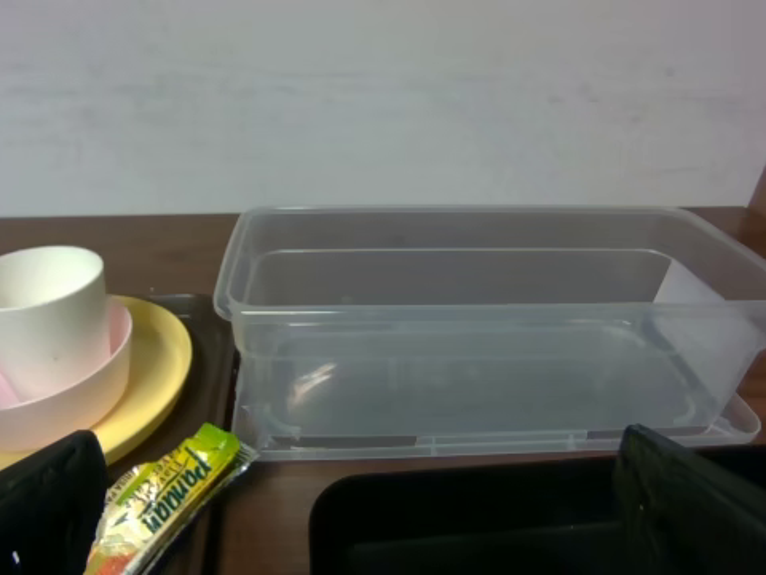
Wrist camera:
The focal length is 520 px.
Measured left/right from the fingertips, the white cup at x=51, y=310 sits 6.5 in to the left.
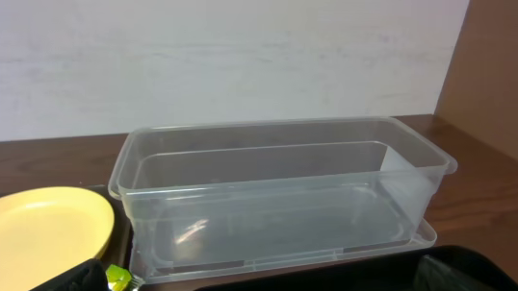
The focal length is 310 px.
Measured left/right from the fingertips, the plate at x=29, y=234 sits 9.7 in to the left.
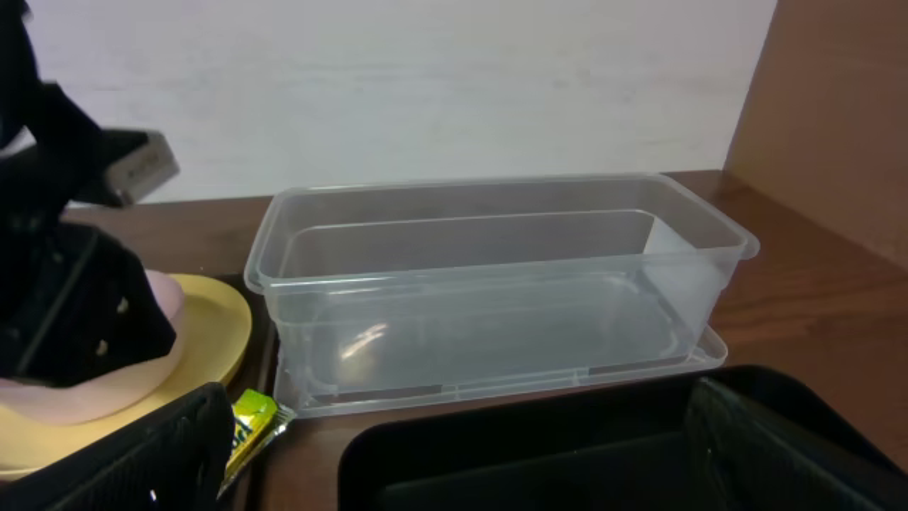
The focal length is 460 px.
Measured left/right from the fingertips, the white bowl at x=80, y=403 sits 8.5 in to the left.
